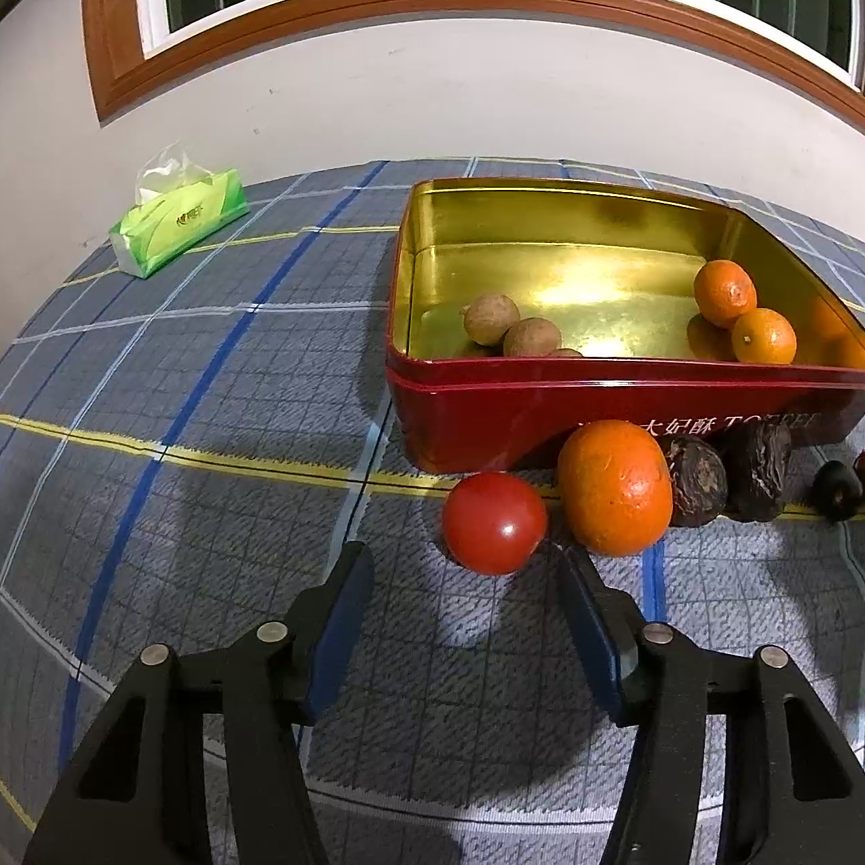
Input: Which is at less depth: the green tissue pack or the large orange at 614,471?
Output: large orange
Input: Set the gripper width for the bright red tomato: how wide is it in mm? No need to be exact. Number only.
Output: 29
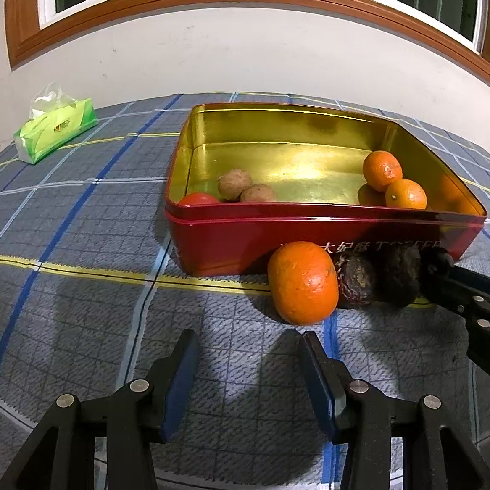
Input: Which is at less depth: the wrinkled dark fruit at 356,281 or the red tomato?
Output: wrinkled dark fruit
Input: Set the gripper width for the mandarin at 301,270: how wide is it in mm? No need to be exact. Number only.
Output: 31
